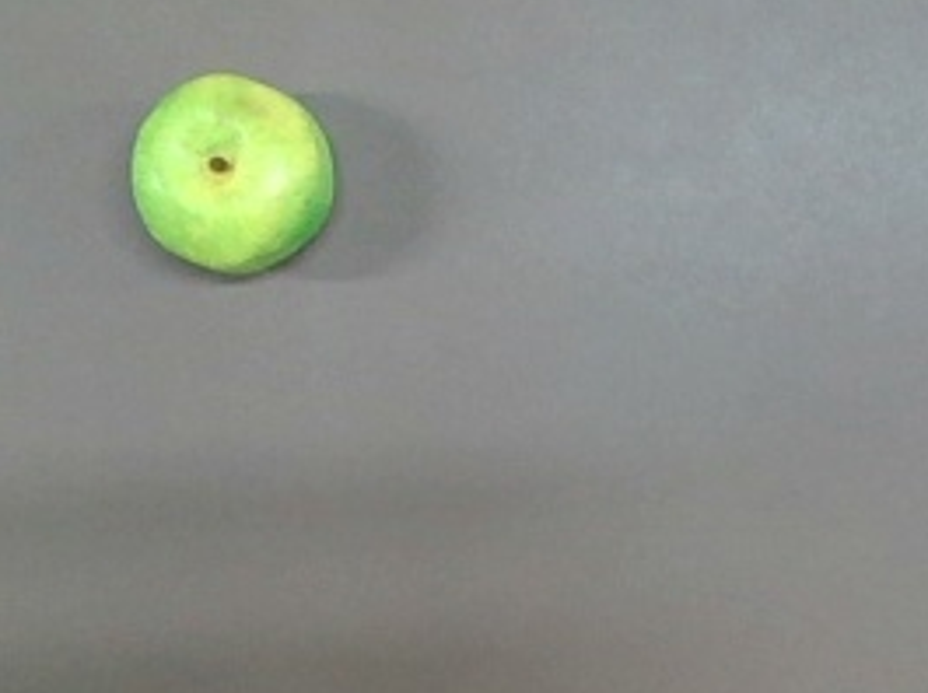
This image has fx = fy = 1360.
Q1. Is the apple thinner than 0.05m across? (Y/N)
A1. N

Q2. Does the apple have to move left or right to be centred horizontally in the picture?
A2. right

